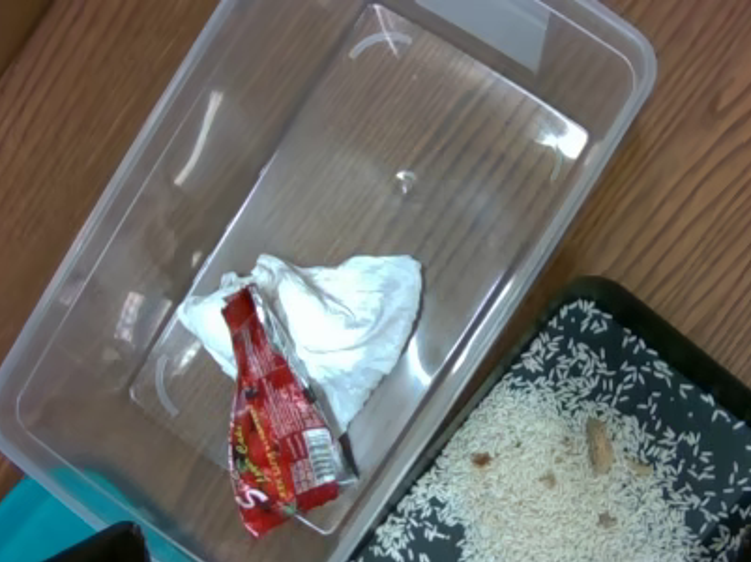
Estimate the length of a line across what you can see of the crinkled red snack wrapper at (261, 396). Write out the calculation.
Actual size: about 12.7 cm
Opposite edges: (230, 300), (300, 512)
Apparent size = sqrt((300 - 230)^2 + (512 - 300)^2) = 223 px
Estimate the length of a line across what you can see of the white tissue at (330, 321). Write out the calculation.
Actual size: about 11.3 cm
Opposite edges: (226, 275), (400, 353)
Apparent size = sqrt((400 - 226)^2 + (353 - 275)^2) = 191 px
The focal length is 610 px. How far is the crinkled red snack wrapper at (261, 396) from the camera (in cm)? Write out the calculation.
Depth = focal length * actual size / apparent size = 610 * 12.7 / 223 = 34.7 cm
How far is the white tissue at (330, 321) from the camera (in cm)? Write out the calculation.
Depth = focal length * actual size / apparent size = 610 * 11.3 / 191 = 36.1 cm
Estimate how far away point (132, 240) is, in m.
0.306
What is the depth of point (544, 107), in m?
0.358
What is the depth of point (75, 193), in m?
0.388
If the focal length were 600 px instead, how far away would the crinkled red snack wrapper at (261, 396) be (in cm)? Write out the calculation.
Depth = focal length * actual size / apparent size = 600 * 12.7 / 223 = 34.2 cm
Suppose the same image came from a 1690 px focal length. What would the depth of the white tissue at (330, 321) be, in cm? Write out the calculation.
Depth = focal length * actual size / apparent size = 1690 * 11.3 / 191 = 100.0 cm
